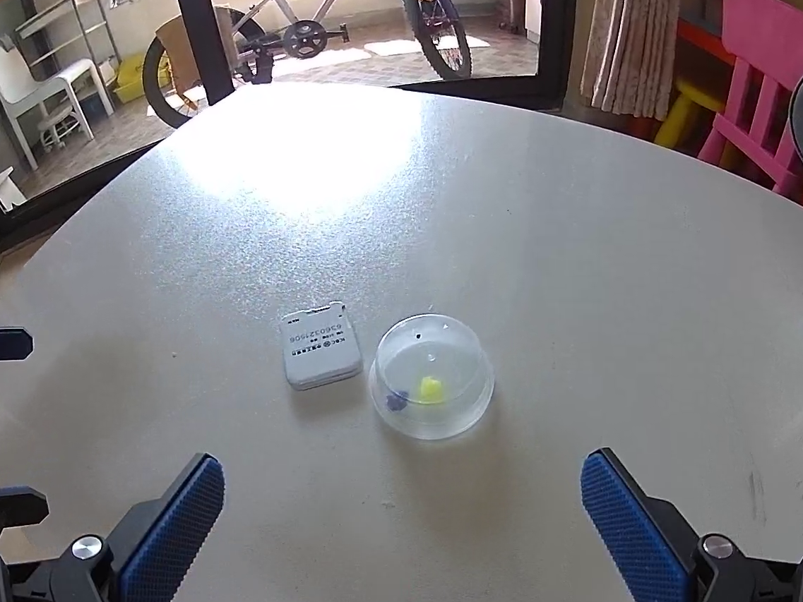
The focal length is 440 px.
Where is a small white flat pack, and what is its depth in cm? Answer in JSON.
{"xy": [320, 354], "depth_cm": 22.0}
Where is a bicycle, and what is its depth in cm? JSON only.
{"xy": [307, 39], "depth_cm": 121.0}
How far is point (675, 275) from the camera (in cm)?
24.4
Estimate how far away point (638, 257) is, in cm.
25.5
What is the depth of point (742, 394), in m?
0.19
